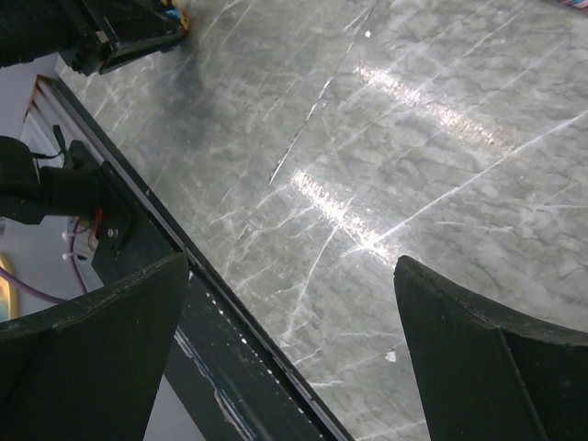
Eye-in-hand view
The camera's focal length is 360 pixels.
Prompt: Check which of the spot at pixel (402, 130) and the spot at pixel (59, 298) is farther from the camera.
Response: The spot at pixel (59, 298)

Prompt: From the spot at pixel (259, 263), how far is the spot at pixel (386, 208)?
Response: 13.1 centimeters

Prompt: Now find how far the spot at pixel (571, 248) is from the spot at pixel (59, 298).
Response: 63.8 centimeters

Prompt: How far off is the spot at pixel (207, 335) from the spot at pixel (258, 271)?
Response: 9.6 centimeters

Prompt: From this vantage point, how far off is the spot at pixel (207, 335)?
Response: 36.5 centimeters

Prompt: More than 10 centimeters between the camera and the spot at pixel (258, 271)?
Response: Yep

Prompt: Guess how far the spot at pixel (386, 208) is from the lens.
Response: 26.6 centimeters

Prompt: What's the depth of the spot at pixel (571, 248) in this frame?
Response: 20.3 centimeters

